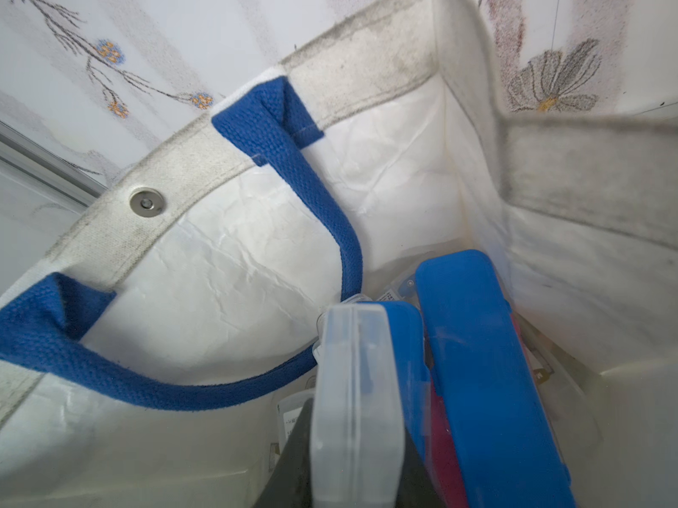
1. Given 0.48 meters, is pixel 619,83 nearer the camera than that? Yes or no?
Yes.
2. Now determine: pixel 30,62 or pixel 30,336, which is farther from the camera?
Pixel 30,62.
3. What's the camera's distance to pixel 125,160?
0.40 meters.
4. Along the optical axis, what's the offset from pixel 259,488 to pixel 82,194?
0.17 meters.
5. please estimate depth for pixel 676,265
0.06 meters.
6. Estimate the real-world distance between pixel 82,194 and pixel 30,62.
0.17 meters.
